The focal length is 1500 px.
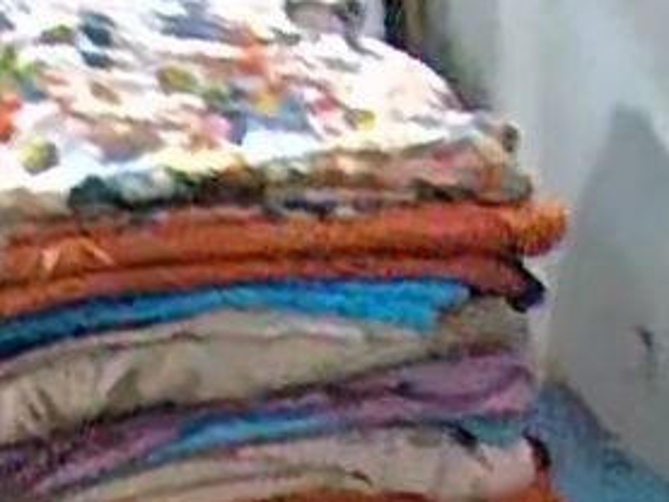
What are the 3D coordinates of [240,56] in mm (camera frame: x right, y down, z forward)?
(-42, -87, 671)

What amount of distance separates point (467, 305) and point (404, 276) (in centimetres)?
4.7

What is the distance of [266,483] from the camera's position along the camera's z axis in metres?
0.664

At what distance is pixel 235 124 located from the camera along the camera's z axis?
2.113ft

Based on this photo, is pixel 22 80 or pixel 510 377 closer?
pixel 22 80

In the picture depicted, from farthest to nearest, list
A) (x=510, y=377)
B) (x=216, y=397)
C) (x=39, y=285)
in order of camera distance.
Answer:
(x=510, y=377) → (x=216, y=397) → (x=39, y=285)

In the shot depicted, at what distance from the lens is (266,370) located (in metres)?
0.635

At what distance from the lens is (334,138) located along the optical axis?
0.658 m

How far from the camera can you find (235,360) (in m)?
0.627

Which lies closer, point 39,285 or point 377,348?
point 39,285

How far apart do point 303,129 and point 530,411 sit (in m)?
0.173

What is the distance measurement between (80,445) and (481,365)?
18.4 cm

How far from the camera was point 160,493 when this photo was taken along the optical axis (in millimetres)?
651

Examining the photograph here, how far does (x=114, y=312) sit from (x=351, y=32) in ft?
0.754

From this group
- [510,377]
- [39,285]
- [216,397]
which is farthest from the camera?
[510,377]

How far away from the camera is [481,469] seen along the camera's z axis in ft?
2.297

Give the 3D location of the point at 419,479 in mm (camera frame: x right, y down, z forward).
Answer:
(38, 104, 685)

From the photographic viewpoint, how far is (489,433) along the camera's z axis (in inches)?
27.46

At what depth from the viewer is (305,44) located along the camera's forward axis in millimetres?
715

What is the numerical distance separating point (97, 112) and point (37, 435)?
13.4 centimetres

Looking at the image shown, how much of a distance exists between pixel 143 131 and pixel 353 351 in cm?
13.0

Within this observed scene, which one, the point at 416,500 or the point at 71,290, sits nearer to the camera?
the point at 71,290

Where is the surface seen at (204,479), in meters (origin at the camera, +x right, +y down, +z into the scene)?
(-0.056, 0.099, 0.654)
